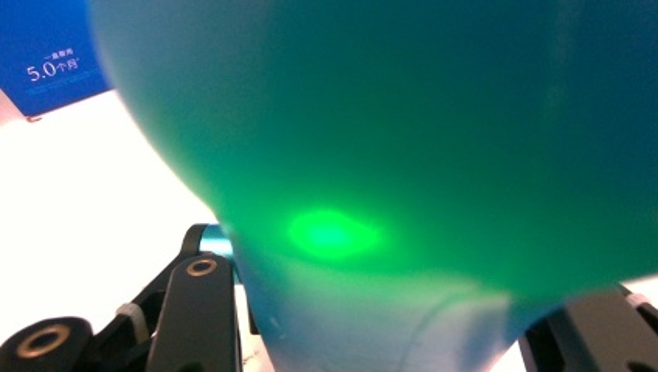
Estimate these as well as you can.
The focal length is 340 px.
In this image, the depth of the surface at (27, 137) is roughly 9 inches.
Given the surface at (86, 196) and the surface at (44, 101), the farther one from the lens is the surface at (44, 101).
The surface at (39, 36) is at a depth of 9 inches.
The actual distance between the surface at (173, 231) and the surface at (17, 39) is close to 7 inches.
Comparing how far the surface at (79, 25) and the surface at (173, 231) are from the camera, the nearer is the surface at (173, 231).
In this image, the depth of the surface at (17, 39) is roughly 9 inches.
